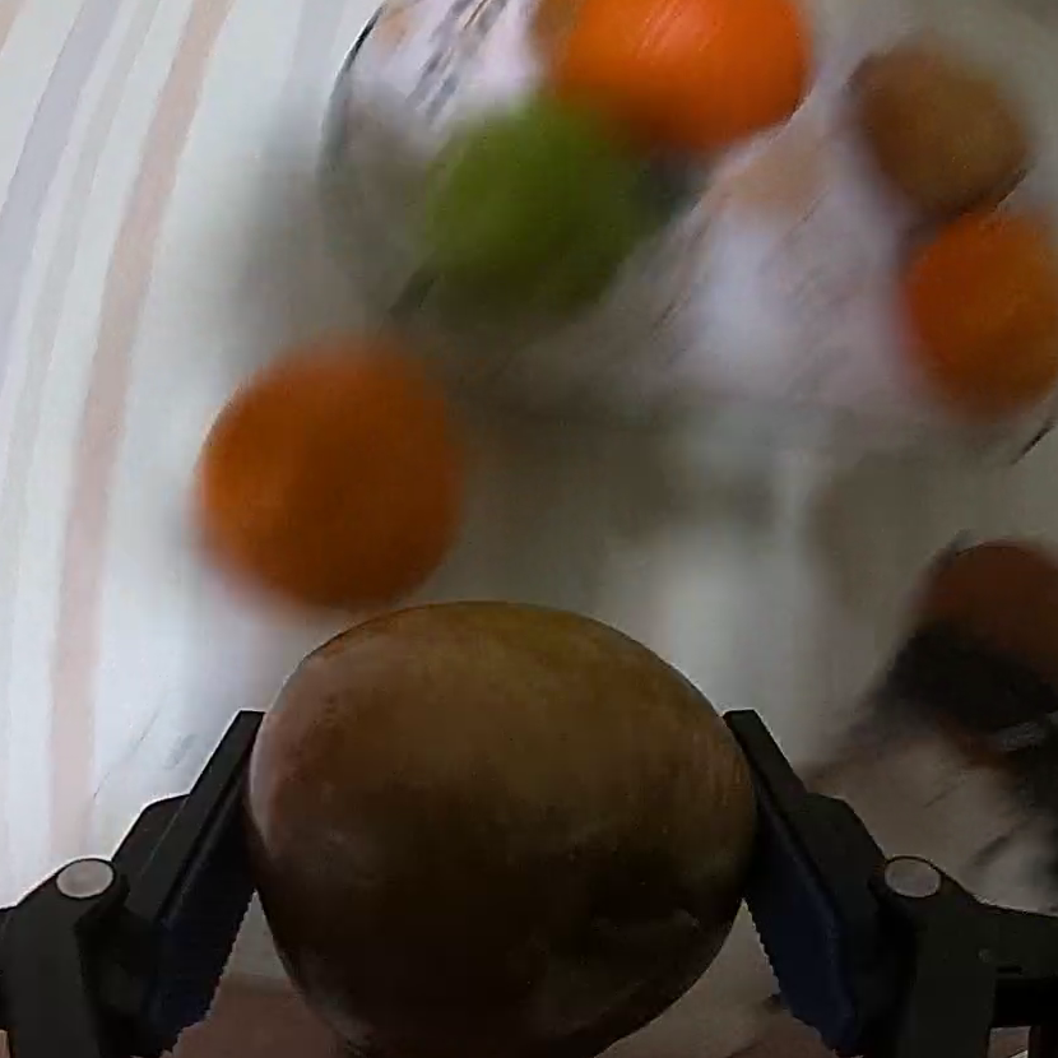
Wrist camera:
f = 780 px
<question>For the green fruit near [533, 212] to end up at the orange near [328, 471], does it shift right or left?</question>
<answer>left</answer>
<question>Would getting the green fruit near [533, 212] to the brownish apple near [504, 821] involve moving it closer to the camera or farther from the camera?</question>
<answer>closer</answer>
<question>what move in the camera's directions, left/right, up/down and forward/back, gets the orange near [328, 471] to where the brownish apple near [504, 821] is? Report lengths in mm. A rough figure will do. Use signs: + is left and down and forward.</question>
<answer>[-36, +42, -84]</answer>
<question>In terms of width, is the orange near [328, 471] smaller than 80 mm? True or false?</question>
<answer>True.</answer>
<question>Should the green fruit near [533, 212] go down or up in the frame in order to reach the orange near [328, 471]?</question>
<answer>down</answer>
